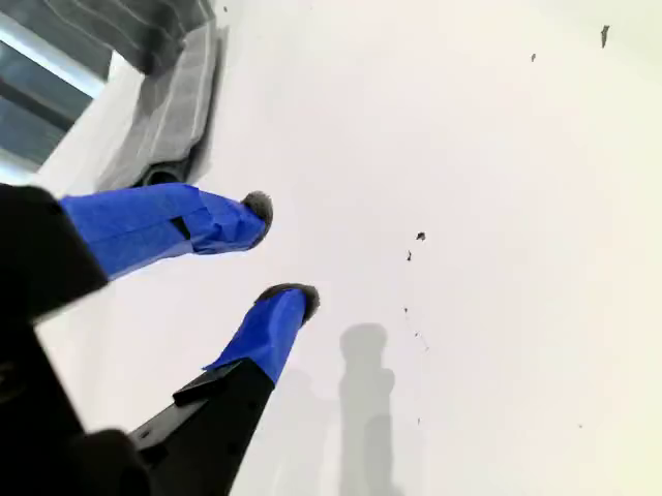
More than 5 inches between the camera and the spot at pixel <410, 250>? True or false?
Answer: true
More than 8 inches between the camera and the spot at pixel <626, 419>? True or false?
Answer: false
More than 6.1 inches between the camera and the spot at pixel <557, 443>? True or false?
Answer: false
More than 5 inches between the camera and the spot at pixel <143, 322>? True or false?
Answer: true
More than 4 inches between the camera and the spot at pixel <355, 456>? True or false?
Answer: true
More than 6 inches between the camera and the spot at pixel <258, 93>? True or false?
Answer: true
